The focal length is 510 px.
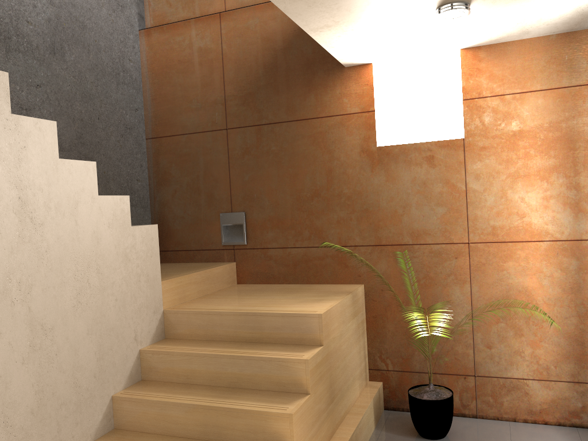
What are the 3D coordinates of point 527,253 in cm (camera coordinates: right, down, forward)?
(153, 22, 335)

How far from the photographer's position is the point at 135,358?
2936 millimetres

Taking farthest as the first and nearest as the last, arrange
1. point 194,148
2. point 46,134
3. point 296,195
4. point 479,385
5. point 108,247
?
point 194,148 > point 296,195 > point 479,385 > point 108,247 > point 46,134

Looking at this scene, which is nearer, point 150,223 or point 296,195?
point 296,195

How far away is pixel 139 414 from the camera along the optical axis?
106 inches

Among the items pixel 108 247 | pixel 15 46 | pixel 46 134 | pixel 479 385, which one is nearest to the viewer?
pixel 46 134

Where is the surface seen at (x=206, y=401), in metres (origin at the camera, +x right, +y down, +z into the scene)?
(-0.44, 0.92, 2.58)

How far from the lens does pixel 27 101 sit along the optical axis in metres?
3.28

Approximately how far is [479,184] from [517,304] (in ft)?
2.75

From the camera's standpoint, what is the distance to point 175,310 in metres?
3.17

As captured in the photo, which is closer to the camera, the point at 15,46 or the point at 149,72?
the point at 15,46

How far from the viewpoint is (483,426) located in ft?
11.1

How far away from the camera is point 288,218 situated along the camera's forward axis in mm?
3945

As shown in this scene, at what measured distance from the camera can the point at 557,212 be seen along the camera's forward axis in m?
3.27

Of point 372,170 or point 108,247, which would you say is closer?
point 108,247

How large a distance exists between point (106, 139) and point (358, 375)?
257cm

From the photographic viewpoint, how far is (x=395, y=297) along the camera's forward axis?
367 cm

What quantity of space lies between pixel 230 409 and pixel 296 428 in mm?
336

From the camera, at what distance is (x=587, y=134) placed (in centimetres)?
319

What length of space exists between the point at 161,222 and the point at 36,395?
221cm

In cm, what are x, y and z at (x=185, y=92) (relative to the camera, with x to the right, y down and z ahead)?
(-90, -106, 423)

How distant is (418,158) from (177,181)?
200 cm

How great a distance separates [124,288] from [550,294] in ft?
8.73
